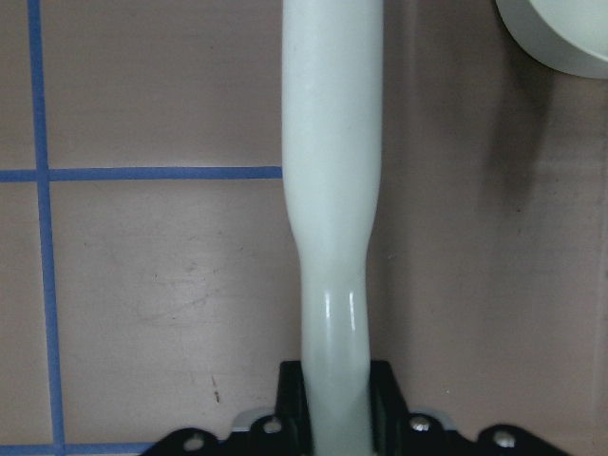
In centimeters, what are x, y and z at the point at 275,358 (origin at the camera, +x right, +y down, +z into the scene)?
(-2.7, 11.3, 38.5)

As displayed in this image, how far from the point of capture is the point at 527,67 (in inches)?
14.64

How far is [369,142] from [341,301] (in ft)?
0.197

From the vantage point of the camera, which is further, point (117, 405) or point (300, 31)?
point (117, 405)

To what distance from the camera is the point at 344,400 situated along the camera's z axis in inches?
5.93

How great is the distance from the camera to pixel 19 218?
14.44 inches

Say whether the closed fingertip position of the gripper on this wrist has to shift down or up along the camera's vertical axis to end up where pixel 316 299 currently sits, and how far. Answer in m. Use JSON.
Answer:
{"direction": "up", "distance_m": 0.032}

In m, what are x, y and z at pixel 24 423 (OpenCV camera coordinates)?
(-0.247, 0.169, 0.383)

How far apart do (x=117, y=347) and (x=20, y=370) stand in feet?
0.282

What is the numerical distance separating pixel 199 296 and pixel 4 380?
18.4 centimetres

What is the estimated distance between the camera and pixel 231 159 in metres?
0.369

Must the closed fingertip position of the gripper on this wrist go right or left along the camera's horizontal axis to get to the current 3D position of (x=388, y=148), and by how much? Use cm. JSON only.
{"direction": "right", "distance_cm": 5.7}

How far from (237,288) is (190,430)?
0.273m

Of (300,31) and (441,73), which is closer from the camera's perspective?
(300,31)

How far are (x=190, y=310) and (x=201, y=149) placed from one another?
137 millimetres

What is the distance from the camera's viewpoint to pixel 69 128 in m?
0.362

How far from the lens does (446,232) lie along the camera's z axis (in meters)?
0.381

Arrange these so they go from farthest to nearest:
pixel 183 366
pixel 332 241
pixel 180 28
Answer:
pixel 183 366 → pixel 180 28 → pixel 332 241

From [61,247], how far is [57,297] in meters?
0.043

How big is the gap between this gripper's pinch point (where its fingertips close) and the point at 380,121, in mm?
102

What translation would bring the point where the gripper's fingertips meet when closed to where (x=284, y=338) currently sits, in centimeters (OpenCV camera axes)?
(-3.2, 3.8, 22.4)

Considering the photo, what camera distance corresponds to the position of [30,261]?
0.371 m

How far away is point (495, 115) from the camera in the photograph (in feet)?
1.227

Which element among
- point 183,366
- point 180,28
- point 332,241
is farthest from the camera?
point 183,366

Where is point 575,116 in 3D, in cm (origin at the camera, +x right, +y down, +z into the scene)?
(23.0, -9.7, 37.7)

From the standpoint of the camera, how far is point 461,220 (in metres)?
0.381
